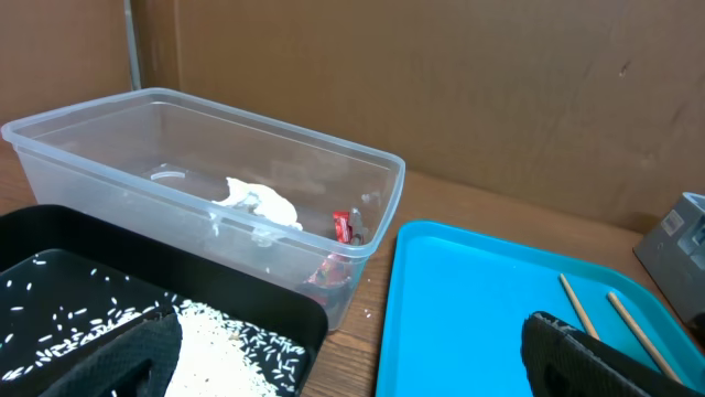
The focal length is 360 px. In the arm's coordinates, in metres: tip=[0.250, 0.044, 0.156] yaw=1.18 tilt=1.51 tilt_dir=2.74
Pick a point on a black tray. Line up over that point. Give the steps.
Black tray: at (52, 235)
Going straight down, the gripper lands: below the image
Gap right in the image: about -0.231 m
Gap up in the image: about 0.182 m
Image right, in the arm's axes = (cos(yaw), sin(yaw)) = (cos(1.18), sin(1.18)) = (0.381, 0.925)
Image up, in the arm's axes = (-sin(yaw), cos(yaw)) = (-0.925, 0.381)
Move = gap right * image right + gap up * image up = -0.231 * (0.381, 0.925) + 0.182 * (-0.925, 0.381) = (-0.256, -0.144) m
New position = tip + move = (0.250, 0.044) + (-0.256, -0.144) = (-0.006, -0.100) m
Distance to move = sqrt((-0.256)^2 + (-0.144)^2) = 0.294 m
Already lined up (within 0.02 m)? 0.294 >= 0.02, so no
